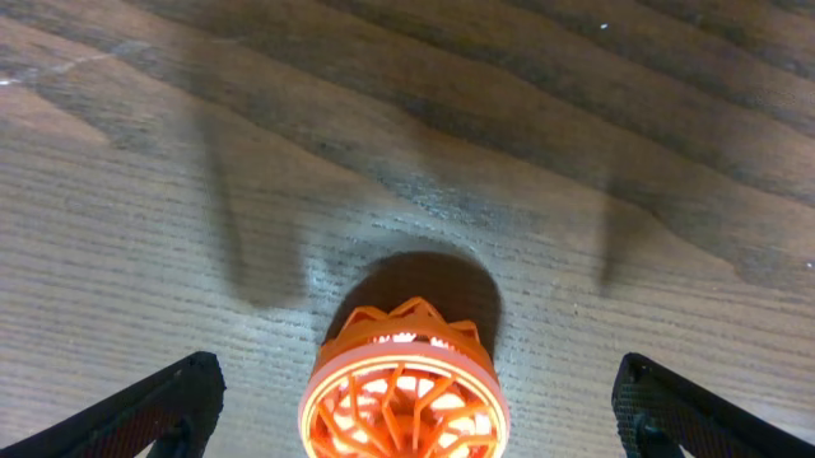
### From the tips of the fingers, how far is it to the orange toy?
Approx. 3 millimetres.

